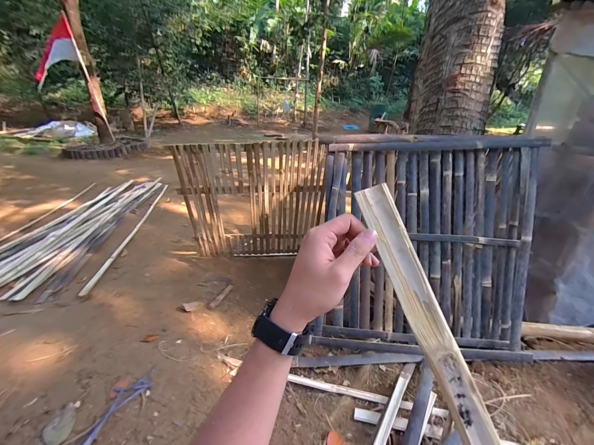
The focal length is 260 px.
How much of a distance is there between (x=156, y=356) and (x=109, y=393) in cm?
18.2

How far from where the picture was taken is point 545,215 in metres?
1.307

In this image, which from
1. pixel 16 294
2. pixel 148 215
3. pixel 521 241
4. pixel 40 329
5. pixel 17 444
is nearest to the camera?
pixel 17 444

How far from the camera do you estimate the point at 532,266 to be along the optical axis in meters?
1.360

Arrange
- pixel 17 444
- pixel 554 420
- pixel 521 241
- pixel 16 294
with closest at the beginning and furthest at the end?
pixel 17 444
pixel 554 420
pixel 521 241
pixel 16 294

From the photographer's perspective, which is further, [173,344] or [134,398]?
[173,344]

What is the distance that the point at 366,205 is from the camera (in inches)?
10.86

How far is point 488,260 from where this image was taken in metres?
1.124

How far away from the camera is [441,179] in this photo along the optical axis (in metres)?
1.153

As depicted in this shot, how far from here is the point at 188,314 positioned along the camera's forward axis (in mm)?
1341

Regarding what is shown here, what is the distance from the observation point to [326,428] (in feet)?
2.842

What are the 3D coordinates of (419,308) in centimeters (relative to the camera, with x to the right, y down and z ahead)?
(12.1, 8.5, 26.3)

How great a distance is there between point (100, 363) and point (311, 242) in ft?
4.023

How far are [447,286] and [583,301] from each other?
743mm

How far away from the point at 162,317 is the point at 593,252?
1984mm

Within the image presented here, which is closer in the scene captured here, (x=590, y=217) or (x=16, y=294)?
(x=590, y=217)

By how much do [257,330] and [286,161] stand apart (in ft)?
4.233

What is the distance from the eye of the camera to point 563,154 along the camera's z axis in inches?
49.38

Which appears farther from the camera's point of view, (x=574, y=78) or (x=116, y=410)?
(x=574, y=78)

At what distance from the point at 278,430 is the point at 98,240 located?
1.898 m

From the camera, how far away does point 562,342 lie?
1.160 metres

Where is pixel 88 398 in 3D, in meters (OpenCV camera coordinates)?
(-0.713, 0.604, 0.908)

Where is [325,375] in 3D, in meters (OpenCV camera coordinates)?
(0.113, 0.613, 1.062)
